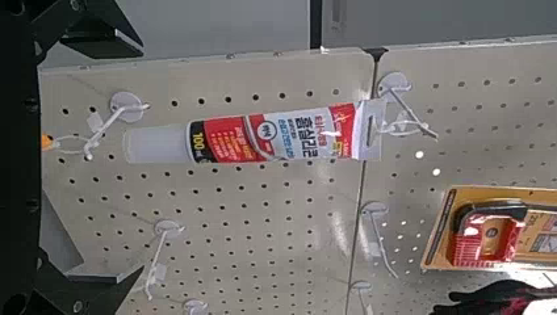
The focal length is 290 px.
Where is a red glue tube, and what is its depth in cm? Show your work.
Pixel: (333, 131)
Edges: (125, 134), (379, 129)
Span in pixels = √((379 − 125)² + (134 − 129)²) = 254 px
True span ≈ 20.4 cm
Depth = focal length × true span ÷ span in pixels = 290 × 20.4 ÷ 254 = 23.3 cm
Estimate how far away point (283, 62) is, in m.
0.290
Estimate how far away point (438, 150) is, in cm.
35.5
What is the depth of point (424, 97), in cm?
31.8
